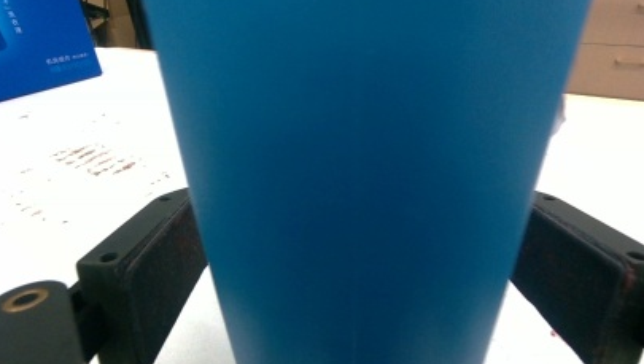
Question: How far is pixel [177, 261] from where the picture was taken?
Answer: Roughly 75 mm.

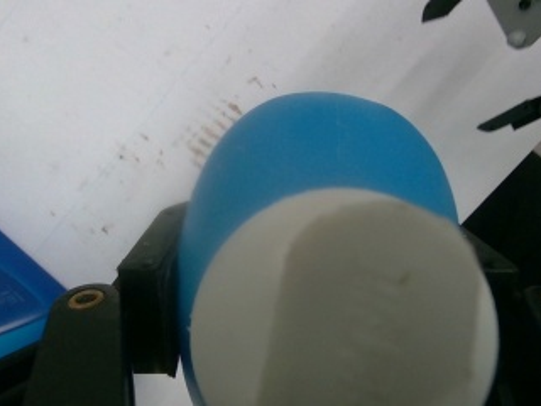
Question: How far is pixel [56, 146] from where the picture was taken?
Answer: Roughly 374 mm.

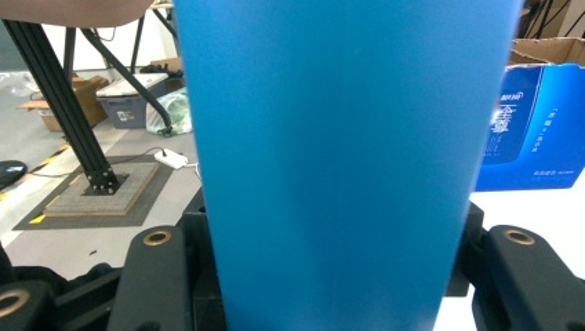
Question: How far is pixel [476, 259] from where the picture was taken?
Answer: Roughly 76 mm.

